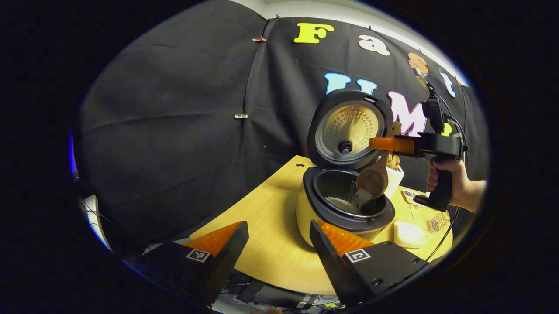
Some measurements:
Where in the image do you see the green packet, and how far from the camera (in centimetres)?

I don't see the green packet anywhere in the frame.

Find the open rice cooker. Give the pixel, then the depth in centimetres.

(345, 205), 39.4 cm

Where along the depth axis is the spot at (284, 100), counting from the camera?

Somewhere near 82.1 cm.

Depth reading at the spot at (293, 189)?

55.2 cm from the camera.

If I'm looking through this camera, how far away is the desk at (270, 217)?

Somewhere near 38.5 cm.

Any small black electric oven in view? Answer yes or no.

No

